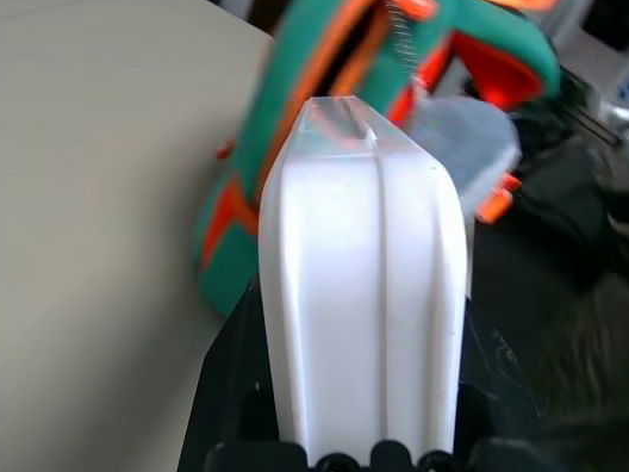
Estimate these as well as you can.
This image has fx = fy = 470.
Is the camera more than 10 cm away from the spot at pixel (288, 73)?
yep
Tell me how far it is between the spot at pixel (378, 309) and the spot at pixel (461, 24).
25.4 cm
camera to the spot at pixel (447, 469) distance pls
6.6 cm
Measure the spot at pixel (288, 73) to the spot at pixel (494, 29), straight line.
12.2 cm
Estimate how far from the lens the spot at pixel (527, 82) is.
28.7 cm
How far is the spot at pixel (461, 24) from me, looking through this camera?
27.4 cm
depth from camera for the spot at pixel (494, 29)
27.6 cm
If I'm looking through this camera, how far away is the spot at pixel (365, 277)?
7.0 cm
